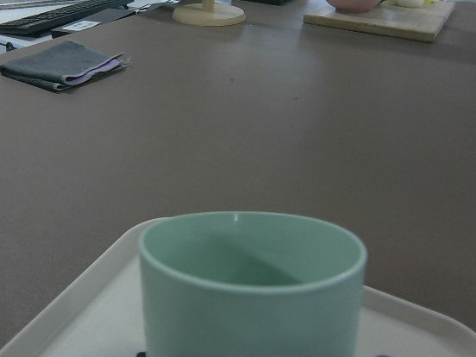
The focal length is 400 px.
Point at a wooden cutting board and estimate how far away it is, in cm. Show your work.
Position in the image: (419, 24)
Edges: (303, 21), (445, 21)
Apparent size = 445 - 303 = 142 px
Actual size ≈ 26.1 cm
Distance from the camera = focal length × actual size / apparent size = 400 × 26.1 / 142 = 73.5 cm
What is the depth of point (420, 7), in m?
0.858
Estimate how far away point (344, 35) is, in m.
0.713
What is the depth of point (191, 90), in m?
0.498
